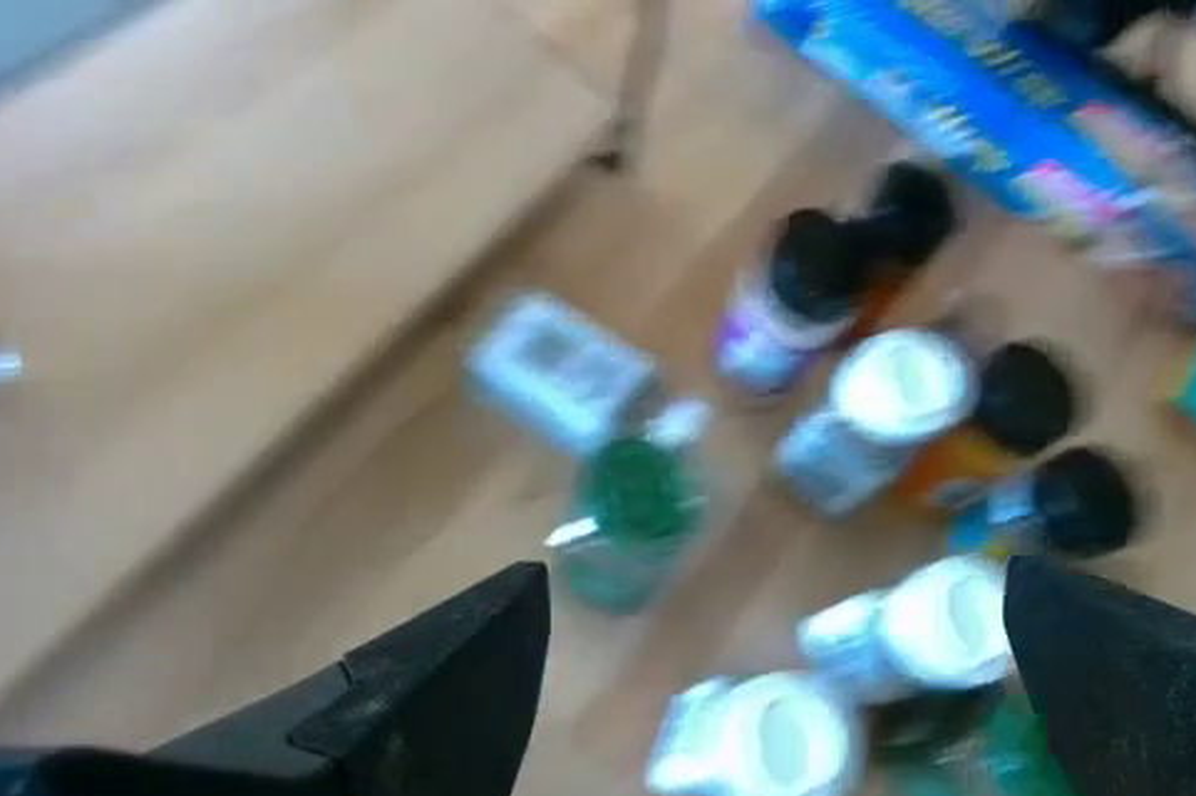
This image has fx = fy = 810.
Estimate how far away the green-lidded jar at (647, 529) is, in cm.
27.2
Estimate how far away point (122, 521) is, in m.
0.296
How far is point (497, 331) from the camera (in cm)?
35.9
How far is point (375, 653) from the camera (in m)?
0.077
